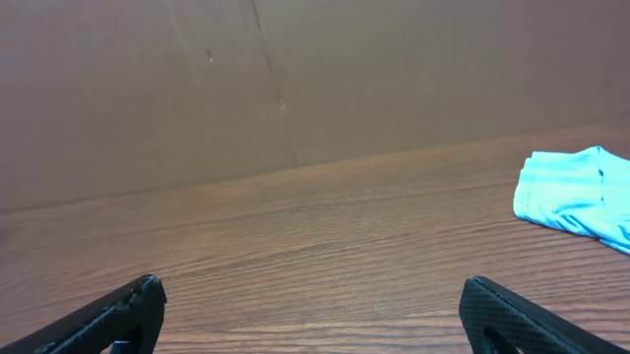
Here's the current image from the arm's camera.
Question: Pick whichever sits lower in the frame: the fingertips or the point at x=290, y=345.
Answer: the point at x=290, y=345

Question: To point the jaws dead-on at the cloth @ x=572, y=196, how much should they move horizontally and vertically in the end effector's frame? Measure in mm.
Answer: 306 to the right; 106 down

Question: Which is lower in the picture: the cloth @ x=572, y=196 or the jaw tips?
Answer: the jaw tips

